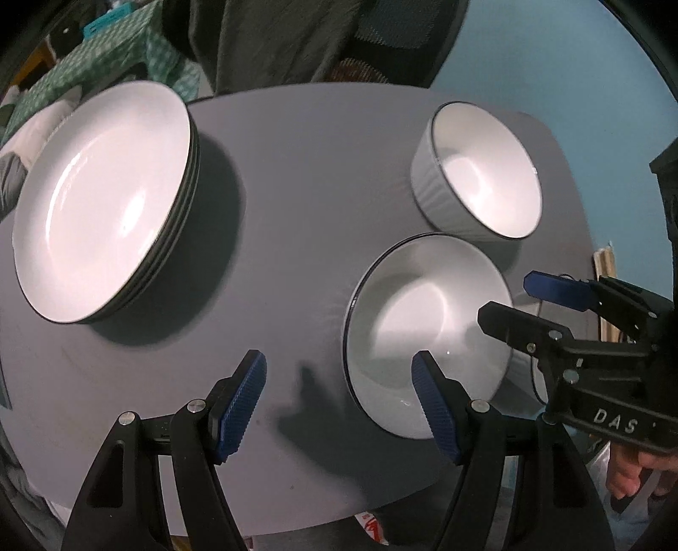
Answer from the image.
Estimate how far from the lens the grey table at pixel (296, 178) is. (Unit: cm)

The grey table at pixel (296, 178) sits about 16.2 cm away.

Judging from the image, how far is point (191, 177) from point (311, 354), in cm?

Approximately 12.8 cm.

